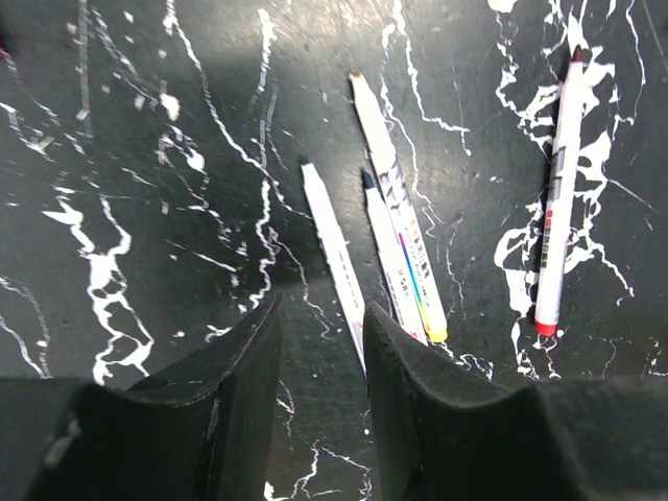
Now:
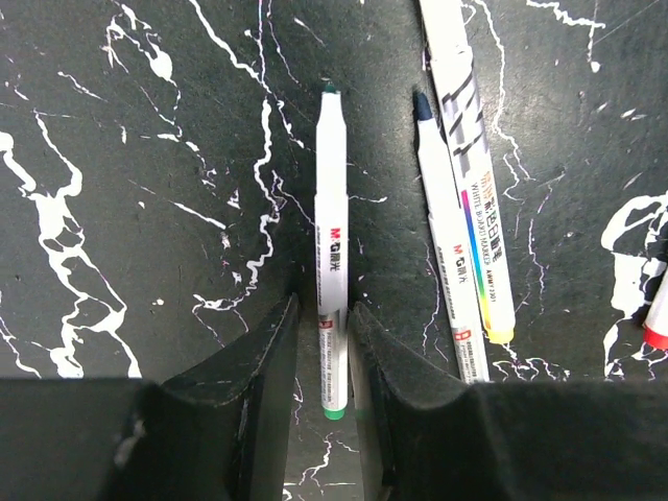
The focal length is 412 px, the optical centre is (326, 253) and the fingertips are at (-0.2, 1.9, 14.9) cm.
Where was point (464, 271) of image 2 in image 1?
[407, 288]
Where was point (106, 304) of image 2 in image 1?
[136, 340]
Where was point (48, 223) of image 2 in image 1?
[98, 276]
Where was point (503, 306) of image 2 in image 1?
[436, 312]
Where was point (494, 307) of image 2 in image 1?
[430, 313]
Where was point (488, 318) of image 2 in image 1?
[427, 322]
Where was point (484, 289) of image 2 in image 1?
[422, 300]
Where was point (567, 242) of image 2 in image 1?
[472, 264]
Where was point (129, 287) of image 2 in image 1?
[157, 324]
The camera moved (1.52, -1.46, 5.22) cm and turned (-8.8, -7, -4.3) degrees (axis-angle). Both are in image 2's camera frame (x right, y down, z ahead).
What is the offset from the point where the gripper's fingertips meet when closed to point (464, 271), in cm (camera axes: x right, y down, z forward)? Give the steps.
Same point in image 1: (407, 288)
Lens distortion: small
Without the rotation = (407, 288) rotated by (8.8, 7, 4.3) degrees = (460, 233)
Parallax in y = 233 - 271 = -38 px
Pixels from centre = 233 - 253 = -20 px
Depth = (focal length * move down - pixels from centre * move ahead) / parallax = (412 * (-1.46) - (-20) * 5.22) / (-38) = (-601.52 - (-104.4)) / (-38) = -497.12 / (-38) = 13.1 cm
Right of the camera = (x - centre x) * depth / focal length = (464 - 326) * 13.1 / 412 = 4.4 cm
Down from the camera = (y - centre y) * depth / focal length = (271 - 253) * 13.1 / 412 = 0.6 cm
From the fingertips = (right, down, depth) - fingertips = (4.4, 0.6, 13.1) - (-0.2, 1.9, 14.9) = (4.6, -1.3, -1.8) cm
If I closed now, would that point be between the fingertips? no
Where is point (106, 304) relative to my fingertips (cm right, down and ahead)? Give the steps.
Same point in image 1: (136, 340)
Lens distortion: small
Without the rotation = (136, 340) rotated by (8.8, 7, 4.3) degrees = (194, 261)
Parallax in x = 194 - 106 = 88 px
Pixels from centre = 194 - 326 = -132 px
Depth = (focal length * move right - pixels from centre * move ahead) / parallax = (412 * 1.52 - (-132) * 5.22) / 88 = (626.24 - (-689.04)) / 88 = 1315.28 / 88 = 14.9 cm
Right of the camera = (x - centre x) * depth / focal length = (106 - 326) * 14.9 / 412 = -8.0 cm
Down from the camera = (y - centre y) * depth / focal length = (304 - 253) * 14.9 / 412 = 1.8 cm
From the fingertips = (right, down, depth) - fingertips = (-8.0, 1.8, 14.9) - (-0.2, 1.9, 14.9) = (-7.8, -0.1, 0.0) cm
If I closed now, would that point be between the fingertips? no
